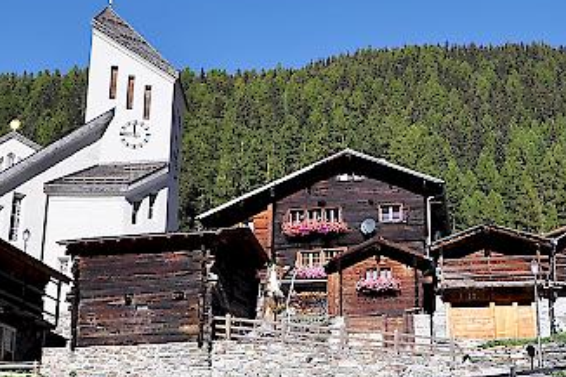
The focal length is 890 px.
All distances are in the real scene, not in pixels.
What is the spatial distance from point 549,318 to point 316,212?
11445mm

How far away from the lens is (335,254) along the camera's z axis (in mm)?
39325

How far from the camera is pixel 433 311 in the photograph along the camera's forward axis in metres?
36.3

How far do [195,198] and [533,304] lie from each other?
141 ft

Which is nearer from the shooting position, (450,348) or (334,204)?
(450,348)

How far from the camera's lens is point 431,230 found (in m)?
42.3

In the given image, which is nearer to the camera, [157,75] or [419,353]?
[419,353]

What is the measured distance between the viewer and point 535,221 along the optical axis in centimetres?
7786

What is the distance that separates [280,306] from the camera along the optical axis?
37.5m

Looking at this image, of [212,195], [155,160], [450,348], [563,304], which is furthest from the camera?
[212,195]

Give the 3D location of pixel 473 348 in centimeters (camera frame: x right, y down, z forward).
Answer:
(625, 525, 2865)

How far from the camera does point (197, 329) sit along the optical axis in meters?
30.3

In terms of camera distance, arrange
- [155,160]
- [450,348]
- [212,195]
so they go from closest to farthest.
[450,348]
[155,160]
[212,195]

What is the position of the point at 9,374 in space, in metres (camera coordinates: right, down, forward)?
(-8.67, 5.92, 28.52)

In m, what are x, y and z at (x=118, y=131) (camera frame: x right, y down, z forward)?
(-8.65, -3.00, 47.96)

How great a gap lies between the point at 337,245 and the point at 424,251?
3.90m

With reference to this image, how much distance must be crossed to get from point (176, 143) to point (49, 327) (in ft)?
54.8

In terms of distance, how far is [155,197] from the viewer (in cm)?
4401

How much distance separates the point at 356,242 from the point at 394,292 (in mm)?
4710

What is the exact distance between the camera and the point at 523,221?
7824 cm

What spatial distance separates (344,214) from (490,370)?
49.4ft

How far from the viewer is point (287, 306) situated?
37.2 meters

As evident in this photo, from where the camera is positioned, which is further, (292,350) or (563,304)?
(563,304)
